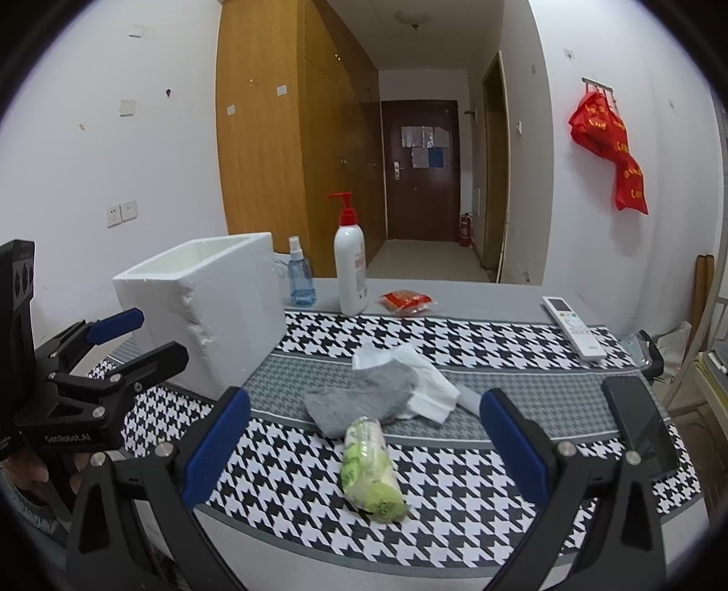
Tell me the distance from the viewpoint to the grey sock at (360, 403).
a: 26.5 centimeters
b: 38.8 centimeters
c: 83.0 centimeters
d: 56.7 centimeters

a

Depth estimate for the green pack at (371, 468), please.
a: 10.1 centimeters
b: 18.3 centimeters
c: 33.3 centimeters
d: 60.4 centimeters

b

From the camera, how far is the surface at (543, 249)?
a: 116.6 centimeters
b: 223.0 centimeters

a

I'd like to know the distance between the grey sock at (360, 403) and the surface at (400, 544).
a: 20.4 centimeters
b: 14.4 centimeters

b

